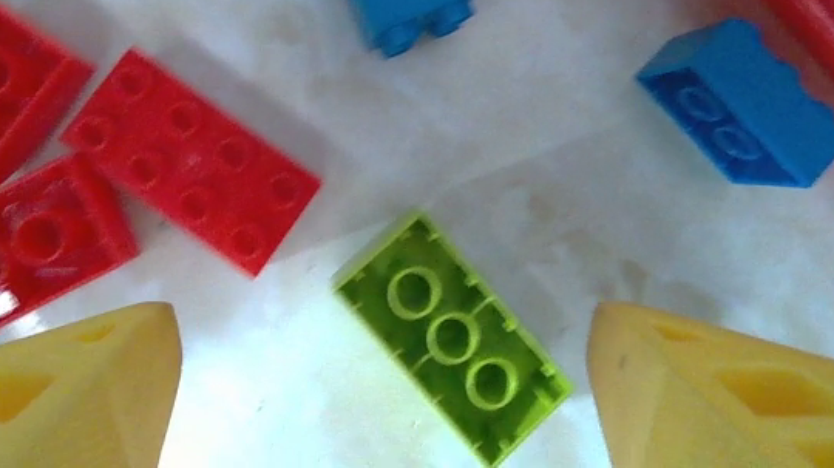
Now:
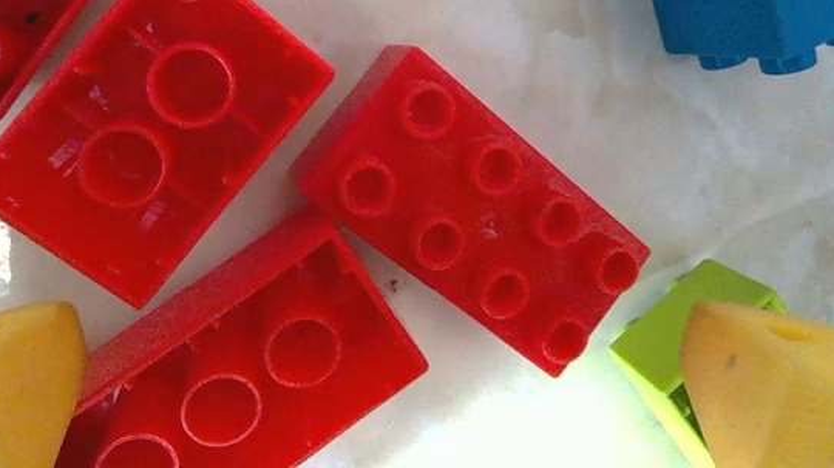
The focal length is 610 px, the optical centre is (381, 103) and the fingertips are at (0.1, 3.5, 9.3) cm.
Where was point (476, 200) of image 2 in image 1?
[170, 142]
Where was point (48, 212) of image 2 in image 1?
out of view
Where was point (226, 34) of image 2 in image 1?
[7, 43]
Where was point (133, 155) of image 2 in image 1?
out of view
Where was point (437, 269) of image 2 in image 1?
[143, 188]
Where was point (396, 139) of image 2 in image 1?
[110, 103]
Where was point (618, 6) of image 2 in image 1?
[324, 22]
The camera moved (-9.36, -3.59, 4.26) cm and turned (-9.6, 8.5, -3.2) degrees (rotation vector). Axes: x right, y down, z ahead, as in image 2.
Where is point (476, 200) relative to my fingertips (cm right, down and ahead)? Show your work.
Same point in image 1: (170, 142)
Lens distortion: small
With the camera's turn undone = (170, 142) rotated by (9.6, -8.5, 3.2) degrees = (62, 23)
Disparity in x = 62 - 476 = -414 px
Pixels from centre = 62 - 381 = -319 px
Depth = (focal length * move right - pixels from centre * move ahead) / disparity = (610 * (-9.36) - (-319) * 4.26) / (-414) = (-5709.6 - (-1358.94)) / (-414) = -4350.66 / (-414) = 10.5 cm
Right of the camera = (x - centre x) * depth / focal length = (476 - 381) * 10.5 / 610 = 1.6 cm
Down from the camera = (y - centre y) * depth / focal length = (200 - 103) * 10.5 / 610 = 1.7 cm
From the fingertips = (right, down, depth) - fingertips = (1.6, 1.7, 10.5) - (0.1, 3.5, 9.3) = (1.5, -1.8, 1.2) cm
Would closing now pinch that exact spot? no
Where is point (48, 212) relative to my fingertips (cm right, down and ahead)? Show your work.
Same point in image 1: out of view, so can't triangulate
Depth ≈ 8.9 cm
Right of the camera = (x - centre x) * depth / focal length = (48 - 381) * 8.9 / 610 = -4.9 cm
Down from the camera = (y - centre y) * depth / focal length = (212 - 103) * 8.9 / 610 = 1.6 cm
From the fingertips = (right, down, depth) - fingertips = (-4.9, 1.6, 8.9) - (0.1, 3.5, 9.3) = (-5.0, -1.9, -0.4) cm
Would closing now pinch that exact spot? no
